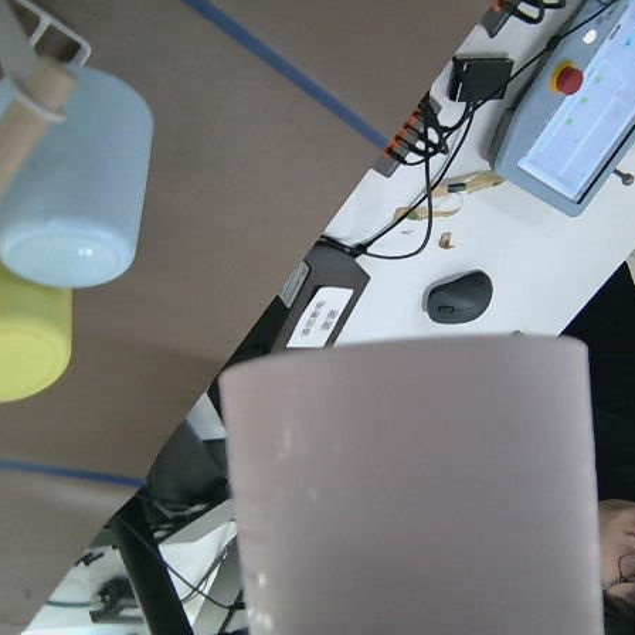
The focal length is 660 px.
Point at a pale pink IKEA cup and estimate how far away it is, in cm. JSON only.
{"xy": [411, 499], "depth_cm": 8.0}
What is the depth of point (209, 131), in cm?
46.0
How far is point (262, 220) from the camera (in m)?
0.531
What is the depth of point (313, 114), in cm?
49.6
